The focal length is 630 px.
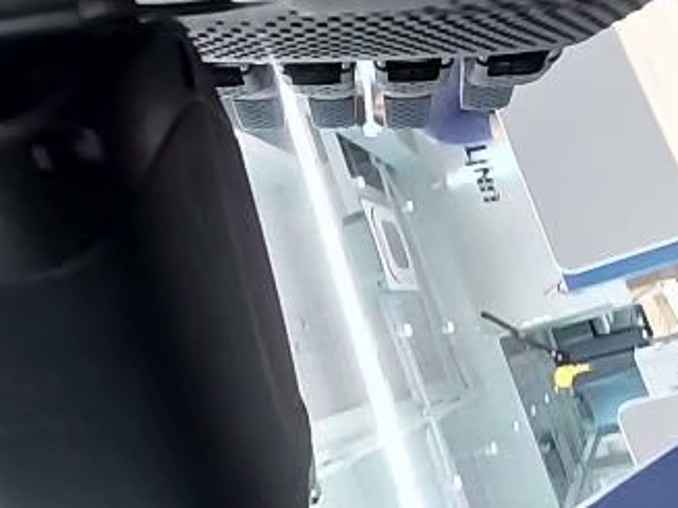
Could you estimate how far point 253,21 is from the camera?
6.9 cm

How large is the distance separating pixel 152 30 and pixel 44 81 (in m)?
0.013

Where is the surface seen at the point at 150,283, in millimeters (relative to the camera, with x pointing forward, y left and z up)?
(52, 16, -2)

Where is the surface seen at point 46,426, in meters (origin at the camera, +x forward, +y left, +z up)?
(0.050, 0.023, -0.013)

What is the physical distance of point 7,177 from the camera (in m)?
0.045

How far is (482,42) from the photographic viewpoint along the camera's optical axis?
0.289 feet

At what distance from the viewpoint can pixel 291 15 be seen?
0.066 meters

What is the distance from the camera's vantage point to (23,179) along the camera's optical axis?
0.148 feet

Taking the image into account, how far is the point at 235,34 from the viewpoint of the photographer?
0.075 metres

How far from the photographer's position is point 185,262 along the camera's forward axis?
56mm

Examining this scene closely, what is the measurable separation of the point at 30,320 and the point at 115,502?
0.018 metres

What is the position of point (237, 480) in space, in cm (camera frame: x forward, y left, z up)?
(6.1, 1.0, -2.1)

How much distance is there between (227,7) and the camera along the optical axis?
6.4 cm

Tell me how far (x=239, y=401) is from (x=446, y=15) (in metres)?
0.049

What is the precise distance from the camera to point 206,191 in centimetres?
6.1
